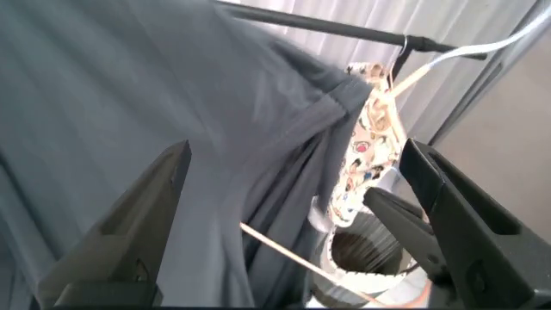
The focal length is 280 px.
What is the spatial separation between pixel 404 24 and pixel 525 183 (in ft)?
3.069

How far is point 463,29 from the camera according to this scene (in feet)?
4.229

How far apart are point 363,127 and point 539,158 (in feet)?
3.518

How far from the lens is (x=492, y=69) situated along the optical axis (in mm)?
1265

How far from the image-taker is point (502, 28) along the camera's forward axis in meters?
1.239

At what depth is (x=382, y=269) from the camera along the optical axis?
4.241ft

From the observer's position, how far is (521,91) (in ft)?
4.318

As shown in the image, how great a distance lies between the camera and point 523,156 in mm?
1297

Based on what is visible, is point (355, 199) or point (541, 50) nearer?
point (355, 199)

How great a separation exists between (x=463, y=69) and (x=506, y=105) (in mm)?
281

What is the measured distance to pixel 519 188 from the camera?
1305 mm

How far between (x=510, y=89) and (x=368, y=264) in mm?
1116

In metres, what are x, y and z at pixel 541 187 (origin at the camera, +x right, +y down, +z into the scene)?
(1.198, 0.134, 1.228)

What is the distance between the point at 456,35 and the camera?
4.295 feet

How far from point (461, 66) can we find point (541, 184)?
644 mm

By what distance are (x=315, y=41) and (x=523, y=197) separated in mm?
1212

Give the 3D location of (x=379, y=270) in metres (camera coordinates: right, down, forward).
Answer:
(0.497, 0.535, 1.305)

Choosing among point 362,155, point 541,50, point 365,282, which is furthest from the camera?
point 541,50

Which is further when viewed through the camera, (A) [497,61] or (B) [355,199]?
(A) [497,61]

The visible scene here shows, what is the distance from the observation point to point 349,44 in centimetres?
128.5

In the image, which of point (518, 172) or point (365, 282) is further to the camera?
point (518, 172)

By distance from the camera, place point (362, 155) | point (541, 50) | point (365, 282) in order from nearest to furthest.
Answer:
1. point (362, 155)
2. point (365, 282)
3. point (541, 50)

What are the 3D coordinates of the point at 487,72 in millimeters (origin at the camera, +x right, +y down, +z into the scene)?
(999, -395, 1282)
